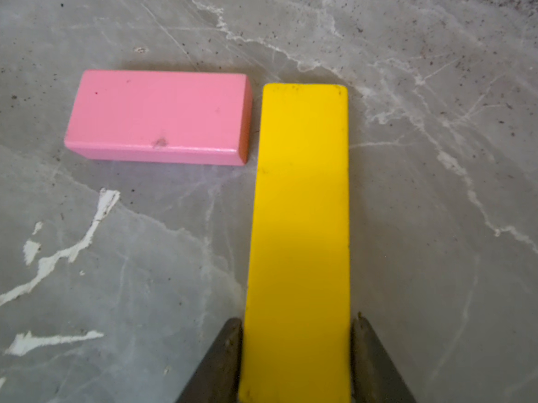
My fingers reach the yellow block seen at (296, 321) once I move 0.2 cm to the right, 1.1 cm up and 0.4 cm back.
